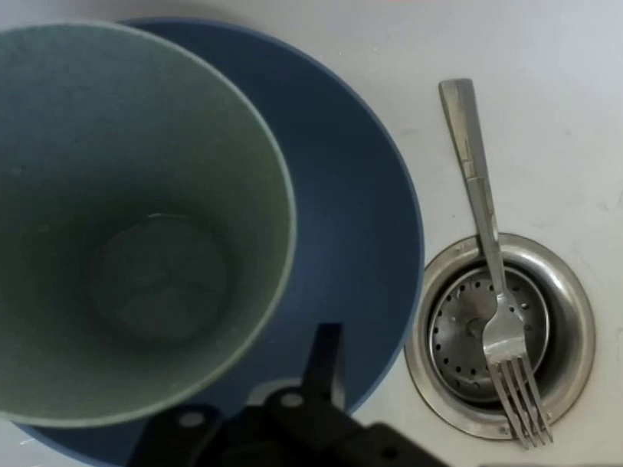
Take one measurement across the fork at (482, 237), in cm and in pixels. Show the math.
True size ≈ 20.7 cm
Edges: (446, 80), (530, 443)
Size in pixels = √((530 − 446)² + (443 − 80)²) = 373 px
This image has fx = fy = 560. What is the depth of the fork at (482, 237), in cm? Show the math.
Distance from the camera = focal length × true size ÷ size in pixels = 560 × 20.7 ÷ 373 = 31.1 cm
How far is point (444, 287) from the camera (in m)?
0.312
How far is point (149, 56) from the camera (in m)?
0.132
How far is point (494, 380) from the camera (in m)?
0.314
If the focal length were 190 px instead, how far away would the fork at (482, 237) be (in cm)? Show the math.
Distance from the camera = focal length × true size ÷ size in pixels = 190 × 20.7 ÷ 373 = 10.5 cm
